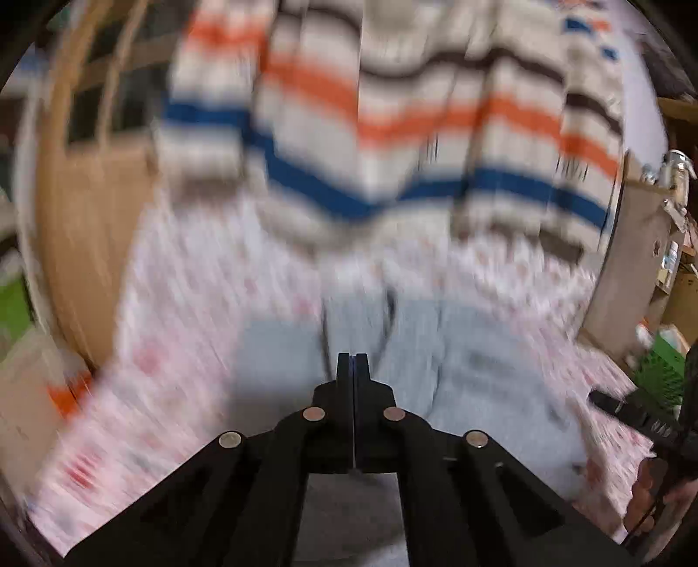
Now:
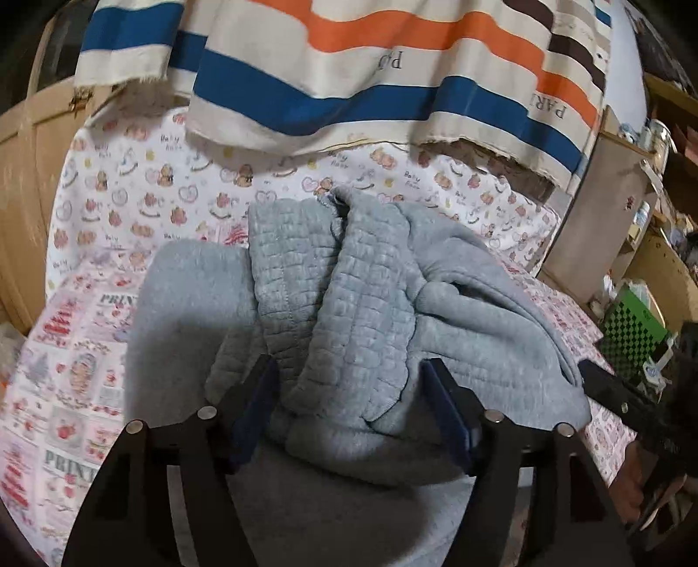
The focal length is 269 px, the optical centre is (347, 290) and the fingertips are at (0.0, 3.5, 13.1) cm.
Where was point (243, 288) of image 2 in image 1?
[318, 356]
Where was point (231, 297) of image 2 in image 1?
[309, 362]
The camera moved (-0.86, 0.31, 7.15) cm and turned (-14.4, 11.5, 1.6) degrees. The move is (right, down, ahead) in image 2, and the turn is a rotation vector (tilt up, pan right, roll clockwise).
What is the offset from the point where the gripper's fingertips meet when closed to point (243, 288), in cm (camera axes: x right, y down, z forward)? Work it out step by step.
Match in image 1: (318, 356)
Lens distortion: too large to triangulate
Estimated depth ~ 16.6 cm
Right of the camera ~ -6.8 cm
Down from the camera ~ -0.2 cm
From the fingertips = (right, down, depth) - fingertips = (-6.8, -0.2, 16.6) - (0.0, 3.5, 13.1) = (-6.8, -3.7, 3.5) cm
Is that point where the fingertips would close? no
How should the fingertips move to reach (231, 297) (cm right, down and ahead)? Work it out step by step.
Match in image 1: (309, 362)
Lens distortion: too large to triangulate
Estimated depth ~ 16.0 cm
Right of the camera ~ -7.4 cm
Down from the camera ~ 0.4 cm
From the fingertips = (right, down, depth) - fingertips = (-7.4, 0.4, 16.0) - (0.0, 3.5, 13.1) = (-7.4, -3.1, 2.9) cm
Is that point where the fingertips would close? no
